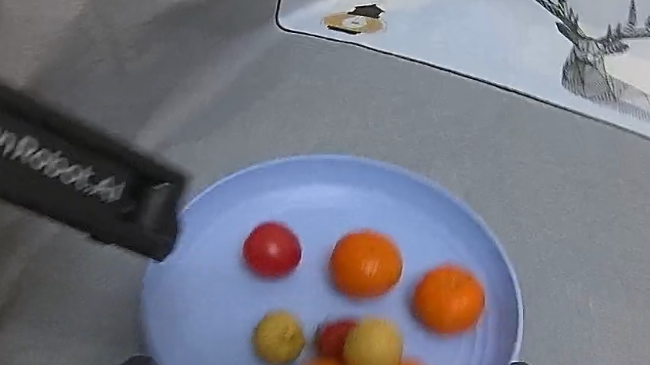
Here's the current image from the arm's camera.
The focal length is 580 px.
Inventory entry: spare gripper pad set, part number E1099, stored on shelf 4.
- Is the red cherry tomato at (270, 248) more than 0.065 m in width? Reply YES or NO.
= NO.
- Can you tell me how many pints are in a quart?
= Two pints
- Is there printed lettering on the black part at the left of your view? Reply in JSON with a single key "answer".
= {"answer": "yes"}
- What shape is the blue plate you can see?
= The blue plate is round.
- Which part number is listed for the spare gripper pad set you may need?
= Part number E1099
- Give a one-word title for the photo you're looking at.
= Produce
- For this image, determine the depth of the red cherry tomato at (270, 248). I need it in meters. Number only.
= 0.309
